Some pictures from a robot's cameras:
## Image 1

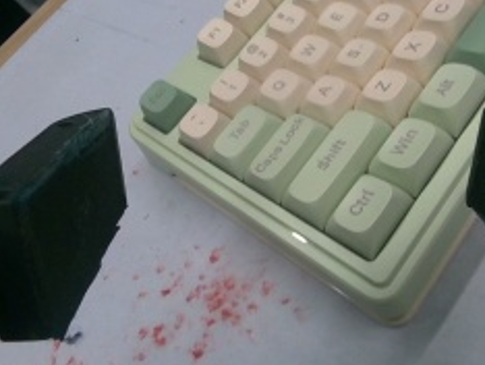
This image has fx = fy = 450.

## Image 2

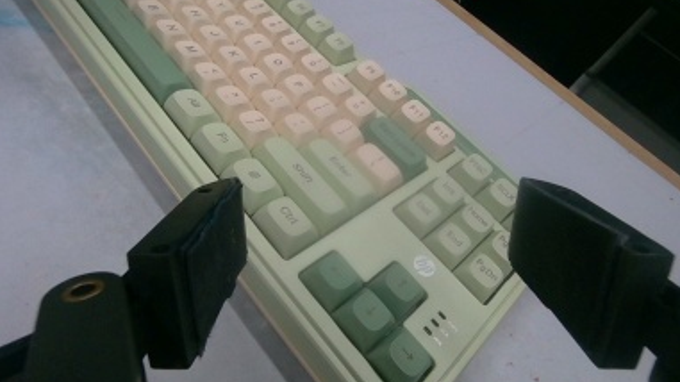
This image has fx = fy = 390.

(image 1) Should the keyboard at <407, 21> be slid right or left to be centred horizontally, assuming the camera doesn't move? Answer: left
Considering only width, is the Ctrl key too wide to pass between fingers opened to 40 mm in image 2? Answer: No.
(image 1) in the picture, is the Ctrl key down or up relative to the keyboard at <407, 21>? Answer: down
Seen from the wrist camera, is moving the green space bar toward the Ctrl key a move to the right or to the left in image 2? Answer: right
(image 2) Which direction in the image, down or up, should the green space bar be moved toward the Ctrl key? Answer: down
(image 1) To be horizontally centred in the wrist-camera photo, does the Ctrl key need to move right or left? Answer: left
